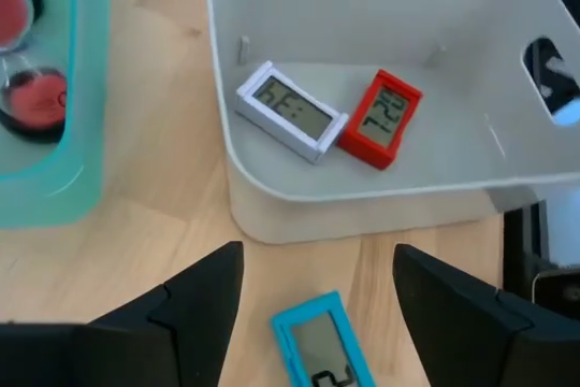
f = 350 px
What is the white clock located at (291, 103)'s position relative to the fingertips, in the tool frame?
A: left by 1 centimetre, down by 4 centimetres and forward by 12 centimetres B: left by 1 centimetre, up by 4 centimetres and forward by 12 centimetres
B
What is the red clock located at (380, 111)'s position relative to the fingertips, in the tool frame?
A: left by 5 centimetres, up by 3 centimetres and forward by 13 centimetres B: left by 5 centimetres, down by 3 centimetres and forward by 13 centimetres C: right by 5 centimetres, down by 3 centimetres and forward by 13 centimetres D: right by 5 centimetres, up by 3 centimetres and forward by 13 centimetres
D
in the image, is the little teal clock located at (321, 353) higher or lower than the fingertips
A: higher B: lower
B
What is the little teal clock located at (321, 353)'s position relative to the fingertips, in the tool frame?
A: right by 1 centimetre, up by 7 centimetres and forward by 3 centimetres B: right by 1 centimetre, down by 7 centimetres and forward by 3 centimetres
B
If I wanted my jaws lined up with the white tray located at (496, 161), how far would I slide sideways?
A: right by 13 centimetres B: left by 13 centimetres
A
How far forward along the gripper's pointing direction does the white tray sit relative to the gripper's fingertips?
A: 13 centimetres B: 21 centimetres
A
